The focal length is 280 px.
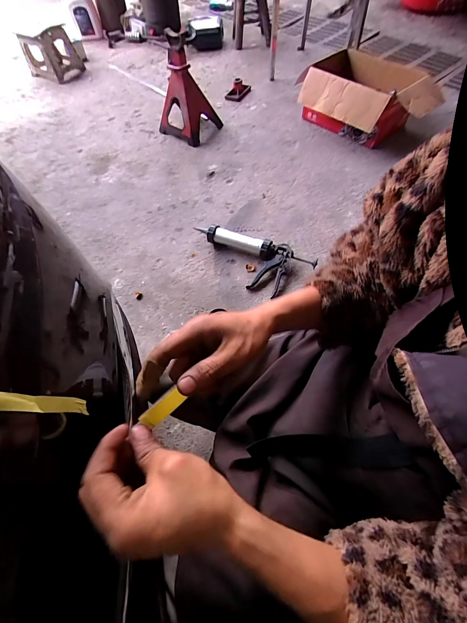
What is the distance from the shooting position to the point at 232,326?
0.914ft

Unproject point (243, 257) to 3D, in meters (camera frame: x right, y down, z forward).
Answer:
(0.038, -0.201, 1.043)

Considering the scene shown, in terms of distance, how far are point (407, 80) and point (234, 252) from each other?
1154 millimetres

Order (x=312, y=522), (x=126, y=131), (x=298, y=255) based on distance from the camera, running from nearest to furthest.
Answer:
1. (x=312, y=522)
2. (x=298, y=255)
3. (x=126, y=131)

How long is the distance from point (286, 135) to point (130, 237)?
3.028 ft

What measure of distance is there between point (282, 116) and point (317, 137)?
0.27m

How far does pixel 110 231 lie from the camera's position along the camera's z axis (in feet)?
3.81

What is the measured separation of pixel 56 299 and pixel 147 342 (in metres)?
0.34

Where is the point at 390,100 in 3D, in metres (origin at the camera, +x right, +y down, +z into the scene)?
(0.614, -0.823, 1.101)

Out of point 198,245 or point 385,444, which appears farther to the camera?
point 198,245

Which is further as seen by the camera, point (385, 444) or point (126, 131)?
point (126, 131)

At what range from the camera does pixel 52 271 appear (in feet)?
1.83

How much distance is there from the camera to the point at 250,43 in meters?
1.90

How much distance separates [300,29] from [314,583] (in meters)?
2.75

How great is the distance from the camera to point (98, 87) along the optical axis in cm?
174.3

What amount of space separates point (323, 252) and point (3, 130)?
1.83m

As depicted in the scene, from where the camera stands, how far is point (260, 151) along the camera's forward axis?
1.36 meters

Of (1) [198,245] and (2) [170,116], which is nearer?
(1) [198,245]

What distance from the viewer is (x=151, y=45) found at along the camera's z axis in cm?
188.7

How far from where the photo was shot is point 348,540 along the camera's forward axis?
23.6 cm

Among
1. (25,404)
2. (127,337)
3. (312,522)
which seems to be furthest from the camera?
(127,337)

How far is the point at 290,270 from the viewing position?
97.9 cm

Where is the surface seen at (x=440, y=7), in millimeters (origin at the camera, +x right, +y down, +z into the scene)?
(1282, -1885, 1749)
